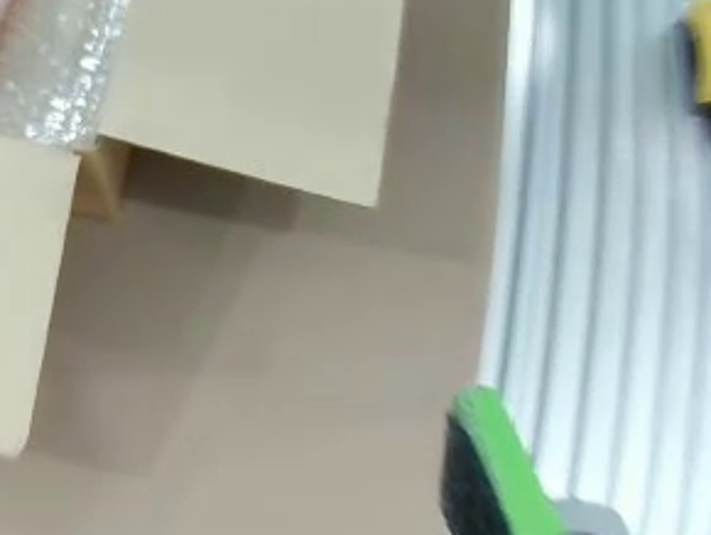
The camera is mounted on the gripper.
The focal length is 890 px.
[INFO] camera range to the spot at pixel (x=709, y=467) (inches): 23.8
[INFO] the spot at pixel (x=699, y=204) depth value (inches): 26.0
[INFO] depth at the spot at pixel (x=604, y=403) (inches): 23.8
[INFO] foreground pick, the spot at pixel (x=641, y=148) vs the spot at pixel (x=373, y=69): spot at pixel (x=373, y=69)
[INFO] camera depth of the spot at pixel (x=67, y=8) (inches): 17.9
